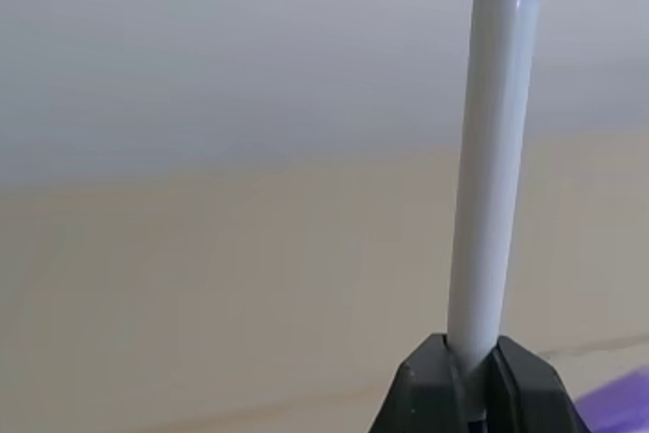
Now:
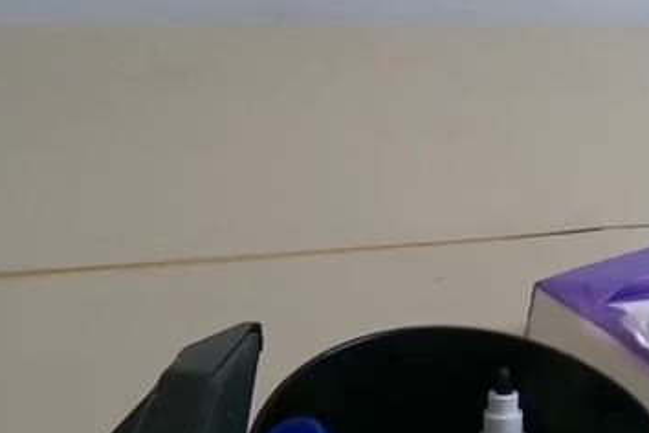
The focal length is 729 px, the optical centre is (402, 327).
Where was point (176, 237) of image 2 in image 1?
[185, 398]
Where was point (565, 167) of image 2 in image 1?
[515, 294]
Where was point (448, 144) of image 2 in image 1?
[410, 279]
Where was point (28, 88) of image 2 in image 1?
[22, 253]
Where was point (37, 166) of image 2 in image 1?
[46, 335]
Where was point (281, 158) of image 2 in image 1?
[265, 308]
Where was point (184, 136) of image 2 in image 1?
[174, 292]
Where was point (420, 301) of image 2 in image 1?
out of view
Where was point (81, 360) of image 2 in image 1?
out of view
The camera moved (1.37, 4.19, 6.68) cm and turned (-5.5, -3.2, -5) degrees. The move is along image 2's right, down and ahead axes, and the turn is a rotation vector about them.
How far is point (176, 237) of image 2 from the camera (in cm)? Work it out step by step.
Match in image 1: (185, 398)
Lens distortion: small
With the camera's turn undone = (185, 398) rotated by (5.5, 3.2, 5) degrees = (227, 310)
Parallax in y = 310 - 237 = 73 px
Pixels from centre = 310 - 327 = -17 px
Depth = (focal length · move down - pixels from centre · move ahead) / parallax = (729 · 4.19 - (-17) · 6.68) / 73 = (3054.51 - (-113.56)) / 73 = 3168.07 / 73 = 43.4 cm
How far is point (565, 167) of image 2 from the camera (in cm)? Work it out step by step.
Match in image 1: (515, 294)
Lens distortion: small
With the camera's turn undone = (515, 294) rotated by (5.5, 3.2, 5) degrees = (564, 235)
Parallax in y = 235 - 167 = 68 px
Pixels from centre = 235 - 327 = -92 px
Depth = (focal length · move down - pixels from centre · move ahead) / parallax = (729 · 4.19 - (-92) · 6.68) / 68 = (3054.51 - (-614.56)) / 68 = 3669.07 / 68 = 54.0 cm
